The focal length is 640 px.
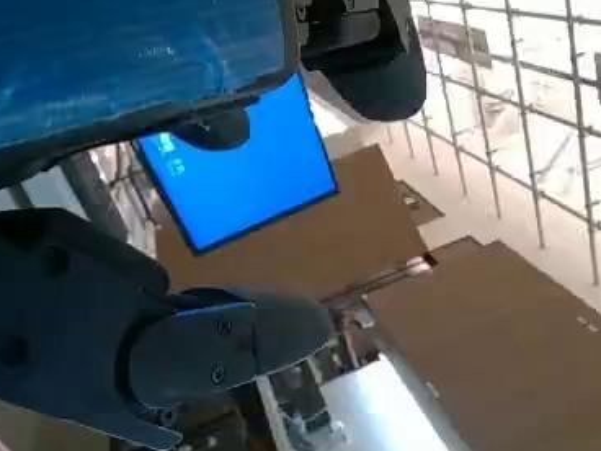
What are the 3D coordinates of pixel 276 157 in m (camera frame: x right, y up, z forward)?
(-0.042, 0.121, 1.164)

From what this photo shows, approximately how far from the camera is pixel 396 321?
10.027 feet

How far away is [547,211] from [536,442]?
7.983 ft

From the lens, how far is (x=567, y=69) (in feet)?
13.093

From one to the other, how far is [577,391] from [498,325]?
495mm

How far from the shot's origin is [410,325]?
299.6 cm

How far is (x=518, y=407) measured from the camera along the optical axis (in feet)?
7.980

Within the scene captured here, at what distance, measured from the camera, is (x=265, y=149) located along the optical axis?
45.14 inches

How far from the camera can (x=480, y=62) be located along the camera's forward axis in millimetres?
4855

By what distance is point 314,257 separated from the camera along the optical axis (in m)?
2.111

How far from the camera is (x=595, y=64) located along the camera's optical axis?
376.5 centimetres

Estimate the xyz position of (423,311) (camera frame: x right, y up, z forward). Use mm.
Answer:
(592, -413, 3059)

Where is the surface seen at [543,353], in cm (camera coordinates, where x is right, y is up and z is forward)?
(101.0, -53.4, 263.3)

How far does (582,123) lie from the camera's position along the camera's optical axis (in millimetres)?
3959

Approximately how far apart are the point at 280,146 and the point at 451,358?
6.189ft

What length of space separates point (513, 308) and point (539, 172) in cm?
175.3
